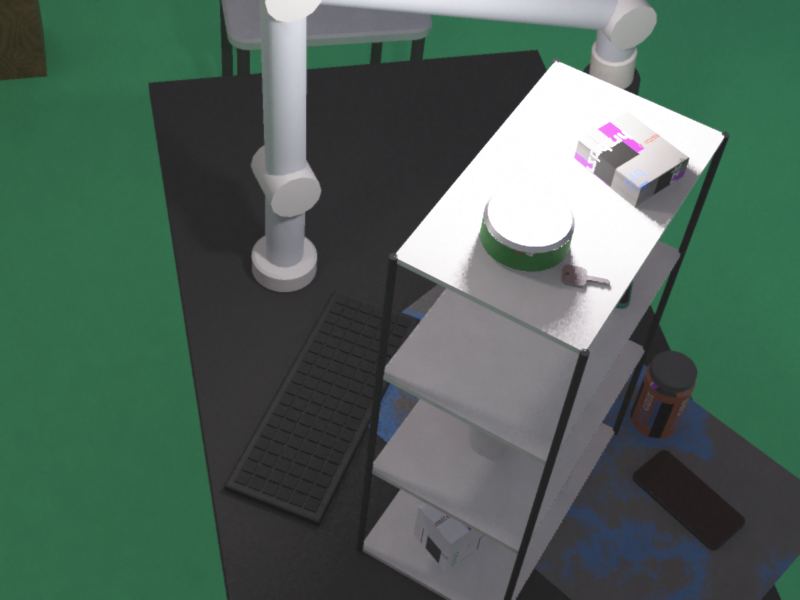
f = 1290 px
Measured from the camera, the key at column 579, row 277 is 3.9 ft away.
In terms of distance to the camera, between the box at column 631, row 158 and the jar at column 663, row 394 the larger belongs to the jar.
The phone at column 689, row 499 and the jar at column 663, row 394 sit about 0.5 ft from each other.
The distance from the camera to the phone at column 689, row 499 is 5.5 ft.
